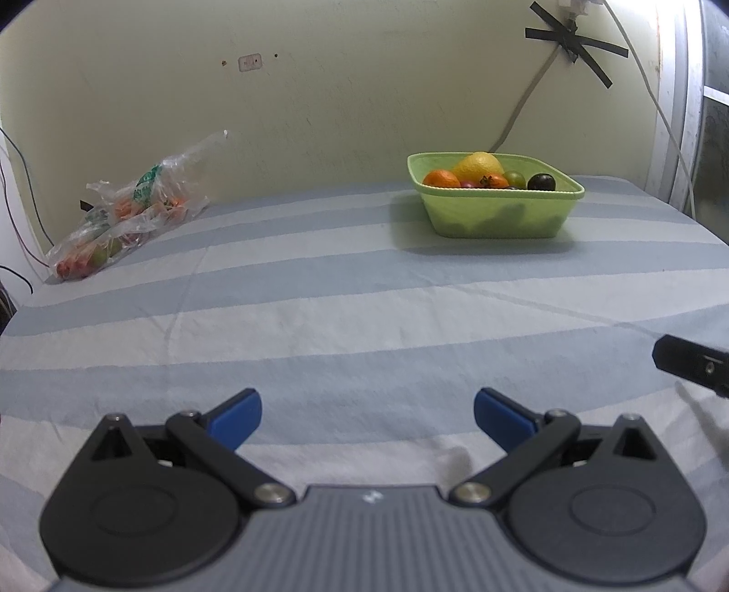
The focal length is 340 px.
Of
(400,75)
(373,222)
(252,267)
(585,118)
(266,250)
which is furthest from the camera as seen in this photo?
(585,118)

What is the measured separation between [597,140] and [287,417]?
0.658 meters

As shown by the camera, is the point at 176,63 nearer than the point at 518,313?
No

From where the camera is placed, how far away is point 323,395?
0.185 metres

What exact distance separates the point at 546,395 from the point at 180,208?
0.501 metres

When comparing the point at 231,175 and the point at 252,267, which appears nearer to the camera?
the point at 252,267

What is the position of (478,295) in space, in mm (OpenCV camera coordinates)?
(78, -13, 240)

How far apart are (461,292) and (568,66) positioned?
48.7cm

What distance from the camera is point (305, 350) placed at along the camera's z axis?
213 millimetres

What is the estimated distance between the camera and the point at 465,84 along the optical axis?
40.9cm

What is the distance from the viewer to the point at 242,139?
0.435 m

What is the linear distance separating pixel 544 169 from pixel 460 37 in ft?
0.788

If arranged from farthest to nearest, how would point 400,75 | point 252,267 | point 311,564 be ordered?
point 400,75 > point 252,267 > point 311,564

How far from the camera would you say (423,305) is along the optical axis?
0.780 ft

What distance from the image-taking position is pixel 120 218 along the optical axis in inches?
15.68

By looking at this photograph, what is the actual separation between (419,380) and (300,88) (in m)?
0.435

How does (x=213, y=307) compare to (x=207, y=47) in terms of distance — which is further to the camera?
(x=207, y=47)

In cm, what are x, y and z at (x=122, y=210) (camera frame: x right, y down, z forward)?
(-37.9, -15.7, 39.7)

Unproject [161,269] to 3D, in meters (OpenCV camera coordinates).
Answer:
(-0.235, -0.049, 0.326)

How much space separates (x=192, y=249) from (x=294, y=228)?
126mm

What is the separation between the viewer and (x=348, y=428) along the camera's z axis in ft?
0.552

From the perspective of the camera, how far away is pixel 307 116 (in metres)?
0.427

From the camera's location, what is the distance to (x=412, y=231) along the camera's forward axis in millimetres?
330
